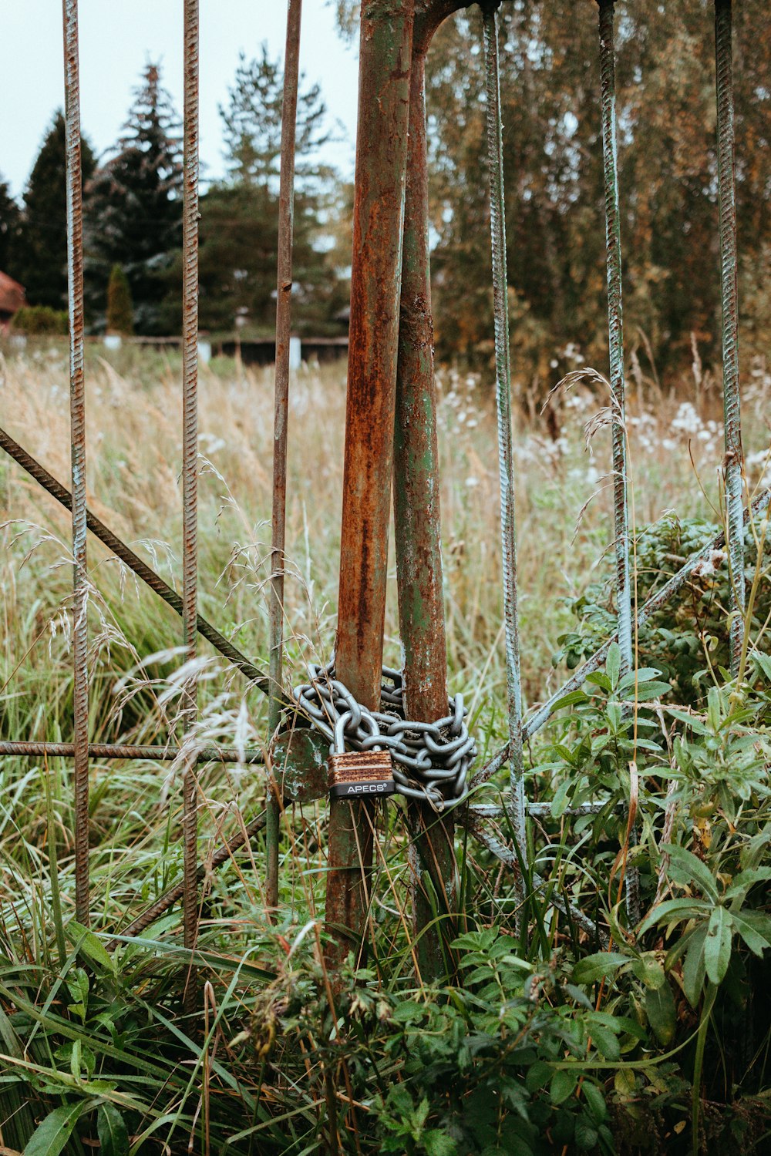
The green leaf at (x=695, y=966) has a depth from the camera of 33.6 inches.
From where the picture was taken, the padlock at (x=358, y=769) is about 37.3 inches away.
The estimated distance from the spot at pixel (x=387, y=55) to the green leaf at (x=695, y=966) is 32.0 inches.
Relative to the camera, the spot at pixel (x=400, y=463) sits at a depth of 40.0 inches.
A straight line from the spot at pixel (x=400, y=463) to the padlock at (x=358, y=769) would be 11.4 inches long.
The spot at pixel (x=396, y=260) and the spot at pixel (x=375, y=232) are 1.2 inches apart.
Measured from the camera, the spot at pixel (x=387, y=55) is 36.8 inches away.
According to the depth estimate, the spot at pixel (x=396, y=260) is 37.7 inches from the camera.
